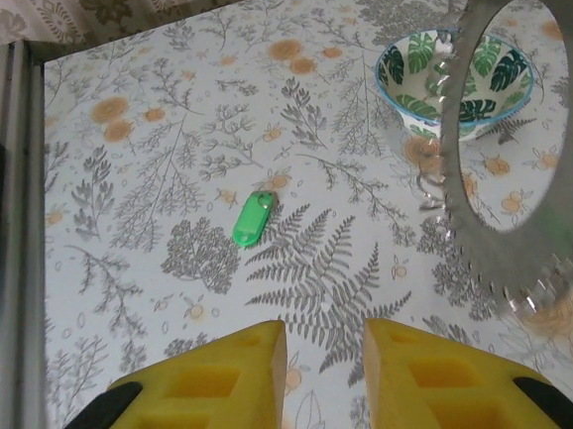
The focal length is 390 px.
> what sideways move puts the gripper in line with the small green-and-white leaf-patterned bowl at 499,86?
For the small green-and-white leaf-patterned bowl at 499,86: 6.1 inches to the right.
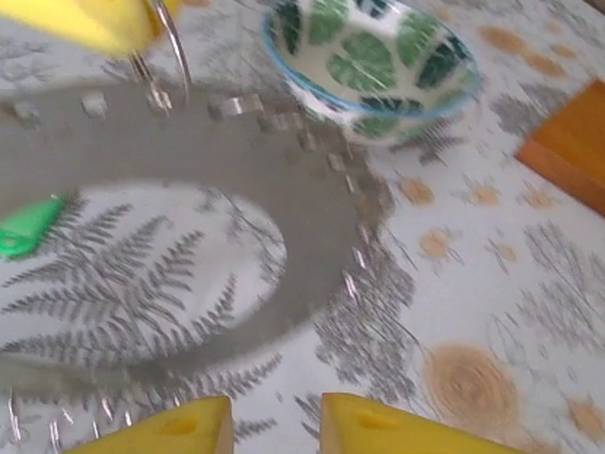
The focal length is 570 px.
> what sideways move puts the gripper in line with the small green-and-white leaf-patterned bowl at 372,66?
For the small green-and-white leaf-patterned bowl at 372,66: 2.6 inches to the right.
